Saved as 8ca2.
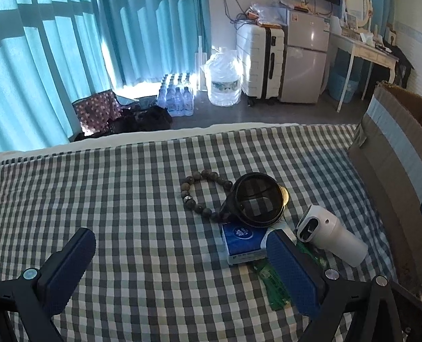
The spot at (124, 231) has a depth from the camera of 22.8 centimeters.
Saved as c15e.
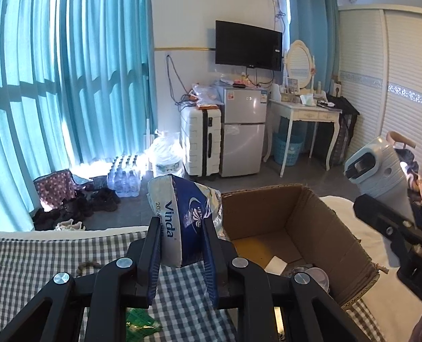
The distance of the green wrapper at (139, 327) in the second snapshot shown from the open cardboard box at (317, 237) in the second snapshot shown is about 38.6 centimeters.
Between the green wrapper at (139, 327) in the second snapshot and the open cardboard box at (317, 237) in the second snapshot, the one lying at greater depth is the open cardboard box.
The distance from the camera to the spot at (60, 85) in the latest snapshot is 142.0 centimeters.
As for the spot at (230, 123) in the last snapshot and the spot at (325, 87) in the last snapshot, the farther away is the spot at (325, 87) in the last snapshot.
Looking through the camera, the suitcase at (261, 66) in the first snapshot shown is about 137.2 centimeters away.
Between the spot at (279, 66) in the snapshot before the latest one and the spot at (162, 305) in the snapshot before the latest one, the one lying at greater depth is the spot at (279, 66) in the snapshot before the latest one.
